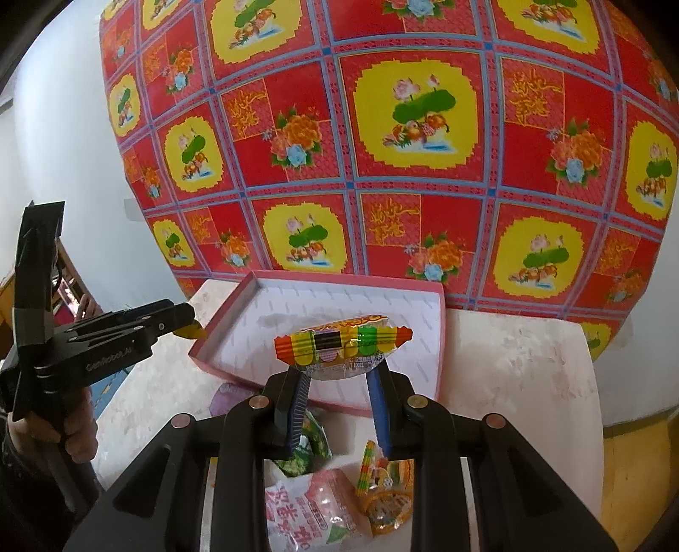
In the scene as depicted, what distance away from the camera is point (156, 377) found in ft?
0.919

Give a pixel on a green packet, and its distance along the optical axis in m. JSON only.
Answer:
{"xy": [311, 445], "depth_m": 0.182}

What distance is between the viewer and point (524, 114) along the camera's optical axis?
0.151 meters

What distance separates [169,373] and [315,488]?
0.258 meters

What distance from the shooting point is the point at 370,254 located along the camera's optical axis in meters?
0.315

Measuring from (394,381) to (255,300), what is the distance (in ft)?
1.072

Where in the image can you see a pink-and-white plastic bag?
(305, 516)

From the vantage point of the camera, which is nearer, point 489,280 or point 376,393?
point 376,393

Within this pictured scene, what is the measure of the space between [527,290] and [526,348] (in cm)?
7.2

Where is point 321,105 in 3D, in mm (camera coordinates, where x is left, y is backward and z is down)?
(18, -212, -177)

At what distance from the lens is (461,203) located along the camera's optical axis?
23.5 centimetres

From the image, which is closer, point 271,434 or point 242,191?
point 271,434

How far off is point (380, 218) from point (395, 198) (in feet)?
0.100

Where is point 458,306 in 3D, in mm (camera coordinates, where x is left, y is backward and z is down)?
(-156, -320, 29)

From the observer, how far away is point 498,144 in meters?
0.182

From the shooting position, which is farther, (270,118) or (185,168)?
(185,168)

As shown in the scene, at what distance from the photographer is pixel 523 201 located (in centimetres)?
20.4

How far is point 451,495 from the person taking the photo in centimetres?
4.0

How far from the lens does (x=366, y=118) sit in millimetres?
211

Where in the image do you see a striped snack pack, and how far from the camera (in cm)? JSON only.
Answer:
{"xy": [343, 346], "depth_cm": 9.5}
